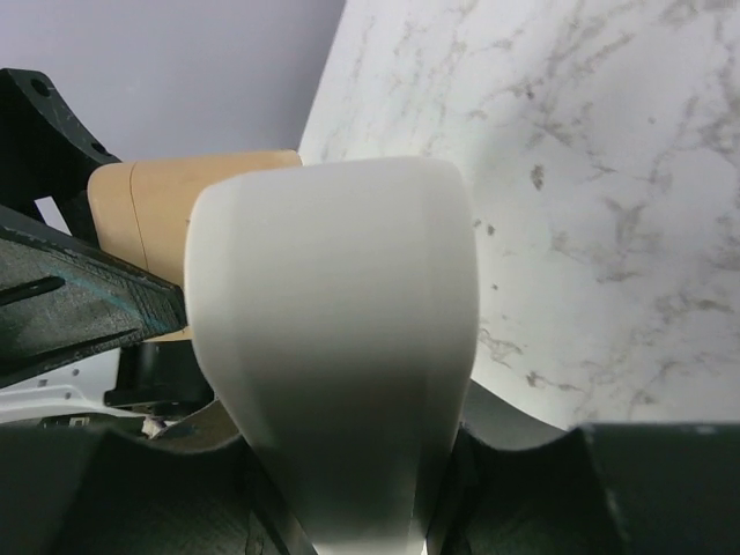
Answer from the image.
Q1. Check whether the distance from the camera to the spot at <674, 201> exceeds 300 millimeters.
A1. Nope

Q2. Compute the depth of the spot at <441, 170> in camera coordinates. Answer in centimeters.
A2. Roughly 5.7 centimeters

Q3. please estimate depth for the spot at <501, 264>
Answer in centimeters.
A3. Roughly 20.3 centimeters

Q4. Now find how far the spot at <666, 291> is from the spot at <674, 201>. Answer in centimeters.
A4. Roughly 2.8 centimeters

